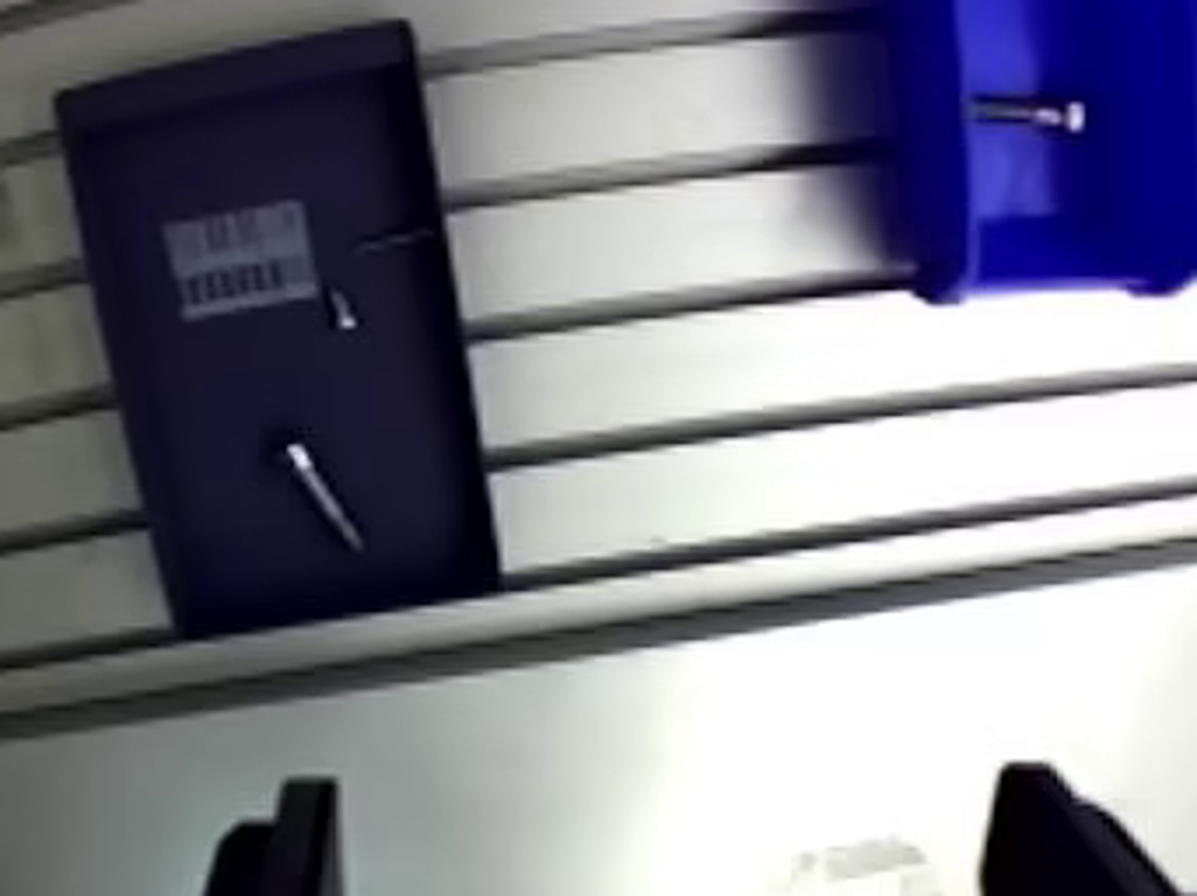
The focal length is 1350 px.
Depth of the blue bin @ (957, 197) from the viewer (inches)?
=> Somewhere near 15.7 in.
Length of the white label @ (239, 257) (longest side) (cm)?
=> Around 5.1 cm long.
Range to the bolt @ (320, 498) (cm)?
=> Close to 49.5 cm.
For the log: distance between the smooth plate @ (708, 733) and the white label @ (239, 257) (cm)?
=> Straight line: 26.2 cm.
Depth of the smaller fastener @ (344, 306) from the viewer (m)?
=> It's about 0.472 m away.
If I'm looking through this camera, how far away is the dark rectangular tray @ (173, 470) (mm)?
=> The dark rectangular tray @ (173, 470) sits about 500 mm away.
